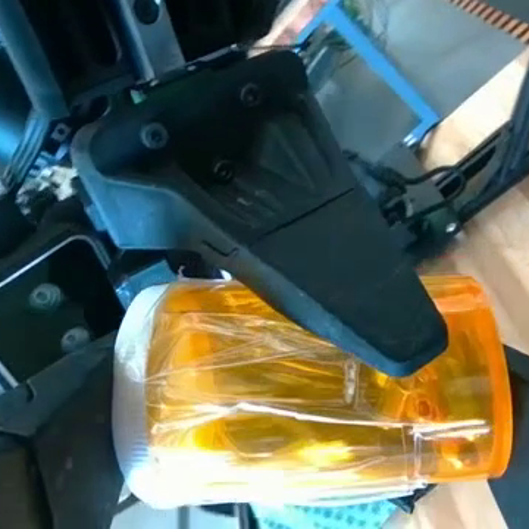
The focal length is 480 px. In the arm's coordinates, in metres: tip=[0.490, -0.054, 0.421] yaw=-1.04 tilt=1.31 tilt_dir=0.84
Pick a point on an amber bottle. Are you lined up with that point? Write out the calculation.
Amber bottle: at (319, 385)
Where the gripper would land, going straight down: (307, 351)
Offset right in the image ~ 0.011 m
Offset up in the image ~ -0.018 m
Image right, in the arm's axes = (cos(yaw), sin(yaw)) = (cos(-1.04), sin(-1.04)) = (0.506, -0.862)
Image up, in the arm's axes = (-sin(yaw), cos(yaw)) = (0.862, 0.506)
Move = offset right * image right + offset up * image up = 0.011 * (0.506, -0.862) + (-0.018) * (0.862, 0.506) = (-0.010, -0.019) m
Target = tip + move = (0.490, -0.054) + (-0.010, -0.019) = (0.480, -0.073) m
Length of the move = sqrt((-0.010)**2 + (-0.019)**2) = 0.021 m
Lined up (within 0.02 m)? 0.021 >= 0.02, so no
